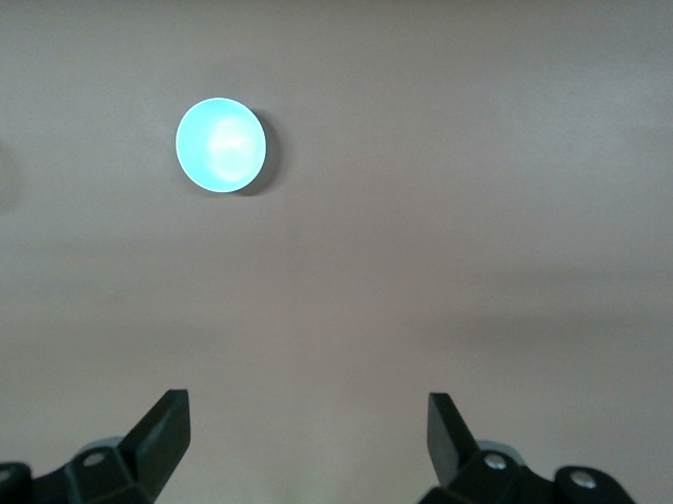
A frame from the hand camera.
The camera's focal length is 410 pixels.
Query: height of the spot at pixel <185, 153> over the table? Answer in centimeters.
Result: Measured up from the table, the spot at pixel <185, 153> is at 3.4 cm.
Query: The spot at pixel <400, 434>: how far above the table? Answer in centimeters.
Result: Relative to the table, the height of the spot at pixel <400, 434> is 0.0 cm.
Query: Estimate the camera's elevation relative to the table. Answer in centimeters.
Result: The camera is 57.9 cm above the table.
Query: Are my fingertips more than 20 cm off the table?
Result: Yes
